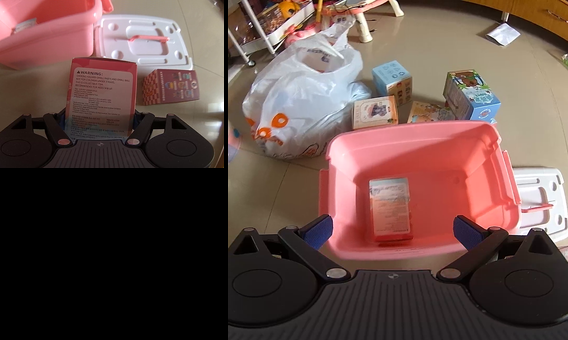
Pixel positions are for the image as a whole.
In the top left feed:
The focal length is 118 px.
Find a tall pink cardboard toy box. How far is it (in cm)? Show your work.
Location: (103, 95)
Edges: (67, 98), (135, 104)
Apparent size = sqrt((135 - 67)^2 + (104 - 98)^2) = 68 px
Real size: about 6.3 cm
Depth = focal length * real size / apparent size = 118 * 6.3 / 68 = 10.9 cm
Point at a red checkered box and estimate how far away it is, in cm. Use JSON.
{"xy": [170, 89], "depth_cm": 18.1}
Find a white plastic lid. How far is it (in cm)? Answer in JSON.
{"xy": [145, 43], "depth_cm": 28.2}
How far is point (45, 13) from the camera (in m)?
0.278
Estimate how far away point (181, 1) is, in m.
0.361
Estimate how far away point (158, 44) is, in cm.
28.1
